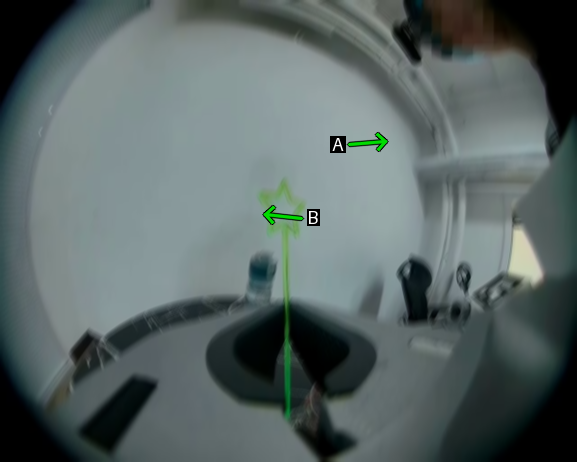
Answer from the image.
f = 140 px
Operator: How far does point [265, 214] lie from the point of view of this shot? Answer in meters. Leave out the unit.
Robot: 0.639
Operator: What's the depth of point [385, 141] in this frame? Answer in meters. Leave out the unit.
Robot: 0.925
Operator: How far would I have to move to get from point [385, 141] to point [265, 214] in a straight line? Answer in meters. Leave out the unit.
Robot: 1.250
